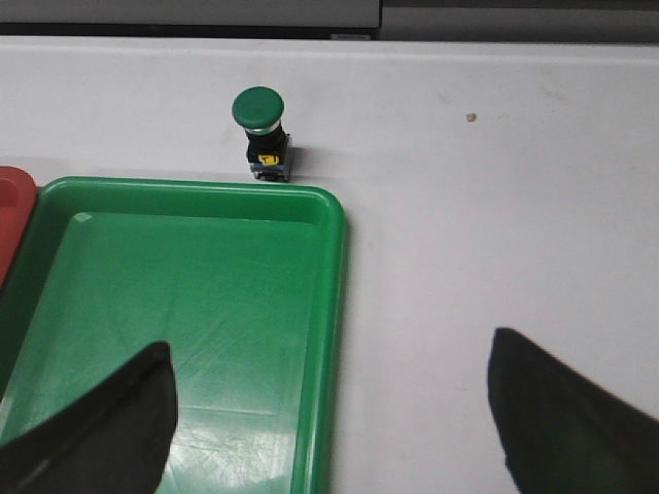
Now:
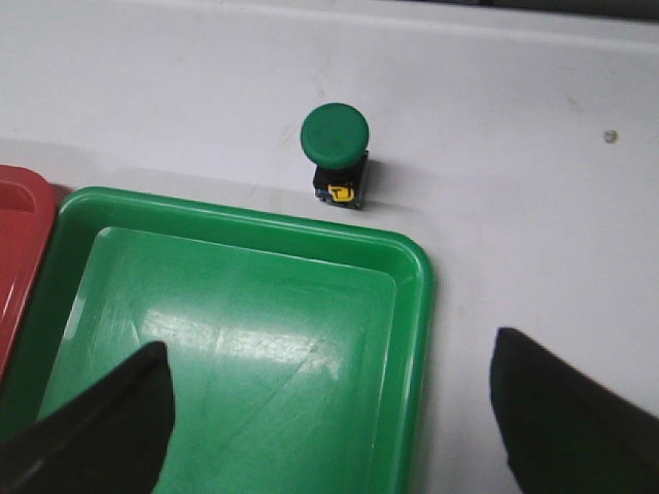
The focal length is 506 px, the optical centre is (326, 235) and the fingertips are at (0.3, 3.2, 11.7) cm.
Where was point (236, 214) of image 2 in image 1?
[186, 185]
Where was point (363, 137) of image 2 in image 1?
[279, 105]
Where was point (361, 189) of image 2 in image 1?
[288, 166]
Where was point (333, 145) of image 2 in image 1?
[256, 112]
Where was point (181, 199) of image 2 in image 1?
[141, 178]
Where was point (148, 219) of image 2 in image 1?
[114, 200]
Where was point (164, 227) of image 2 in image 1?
[127, 207]
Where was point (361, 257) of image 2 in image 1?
[289, 212]
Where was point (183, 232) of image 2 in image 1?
[143, 208]
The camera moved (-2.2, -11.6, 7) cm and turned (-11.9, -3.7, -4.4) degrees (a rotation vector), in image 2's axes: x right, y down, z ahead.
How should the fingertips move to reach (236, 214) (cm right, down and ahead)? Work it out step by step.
In image 1: (186, 185)
Lens distortion: small
Corrected for the turn = (186, 185) rotated by (11.9, 3.7, 4.4) degrees = (224, 67)
Parallax in y = 67 - 214 = -147 px
Pixels from centre = 67 - 235 = -168 px
Depth = (focal length × move down - pixels from centre × move ahead) / parallax = (506 × (-11.6) - (-168) × 7) / (-147) = (-5869.6 - (-1176)) / (-147) = -4693.6 / (-147) = 31.9 cm
Right of the camera = (x - centre x) × depth / focal length = (236 - 326) × 31.9 / 506 = -5.7 cm
Down from the camera = (y - centre y) × depth / focal length = (214 - 235) × 31.9 / 506 = -1.3 cm
Offset = (right, down, depth) - fingertips = (-5.7, -1.3, 31.9) - (0.3, 3.2, 11.7) = (-6.0, -4.5, 20.2) cm
Would closing now pinch that exact spot? no
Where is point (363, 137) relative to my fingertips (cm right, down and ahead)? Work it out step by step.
In image 1: (279, 105)
Lens distortion: small
Corrected for the turn = (279, 105) rotated by (11.9, 3.7, 4.4) degrees = (325, -17)
Parallax in y = -17 - 137 = -154 px
Pixels from centre = -17 - 235 = -252 px
Depth = (focal length × move down - pixels from centre × move ahead) / parallax = (506 × (-11.6) - (-252) × 7) / (-154) = (-5869.6 - (-1764)) / (-154) = -4105.6 / (-154) = 26.7 cm
Right of the camera = (x - centre x) × depth / focal length = (363 - 326) × 26.7 / 506 = 2.0 cm
Down from the camera = (y - centre y) × depth / focal length = (137 - 235) × 26.7 / 506 = -5.2 cm
Offset = (right, down, depth) - fingertips = (2.0, -5.2, 26.7) - (0.3, 3.2, 11.7) = (1.7, -8.4, 15.0) cm
Would closing now pinch that exact spot? no
